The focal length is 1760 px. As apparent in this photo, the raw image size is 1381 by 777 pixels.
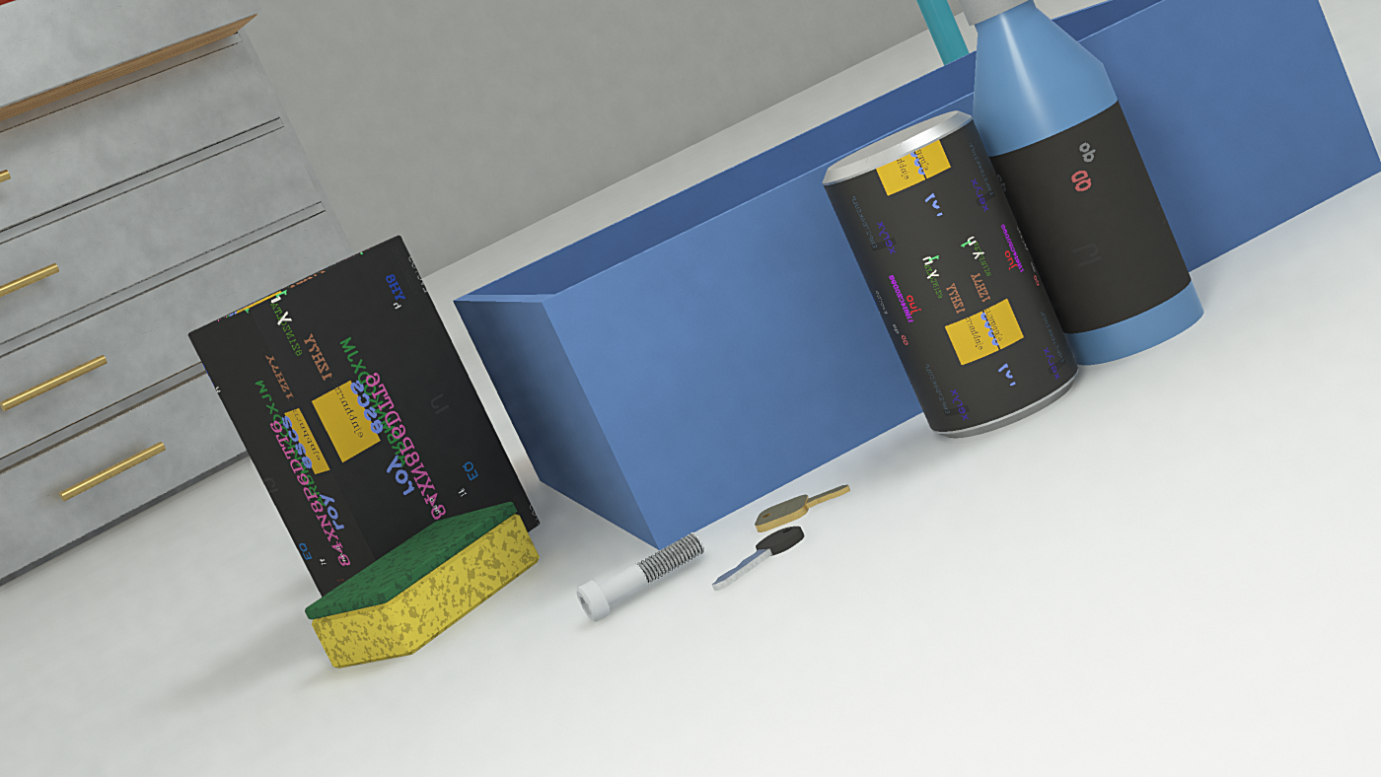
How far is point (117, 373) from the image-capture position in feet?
6.430

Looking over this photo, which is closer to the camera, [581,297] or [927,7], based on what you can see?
[581,297]

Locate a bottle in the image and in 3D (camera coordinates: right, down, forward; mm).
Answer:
(1076, 185), at (157, -83, 717)

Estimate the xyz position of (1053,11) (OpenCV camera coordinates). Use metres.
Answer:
(0.718, -0.746, 3.480)

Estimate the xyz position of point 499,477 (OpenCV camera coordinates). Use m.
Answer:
(-0.100, 0.047, 0.922)

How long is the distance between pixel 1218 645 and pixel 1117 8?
0.630m

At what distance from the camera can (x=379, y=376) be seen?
88.3cm

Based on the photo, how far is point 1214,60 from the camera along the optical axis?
2.709 ft

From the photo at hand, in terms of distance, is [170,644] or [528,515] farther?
[170,644]

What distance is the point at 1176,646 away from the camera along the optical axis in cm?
44.4

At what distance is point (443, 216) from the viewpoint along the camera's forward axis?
4735 mm

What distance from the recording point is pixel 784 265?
2.548 feet

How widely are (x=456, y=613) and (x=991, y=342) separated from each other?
10.97 inches

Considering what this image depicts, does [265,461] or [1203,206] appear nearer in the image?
[1203,206]

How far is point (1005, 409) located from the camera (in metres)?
0.707

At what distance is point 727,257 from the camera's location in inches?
30.30

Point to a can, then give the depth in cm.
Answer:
(952, 276), 69.7 cm

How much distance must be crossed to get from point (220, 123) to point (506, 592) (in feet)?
4.535

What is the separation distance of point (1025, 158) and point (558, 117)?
14.220 feet
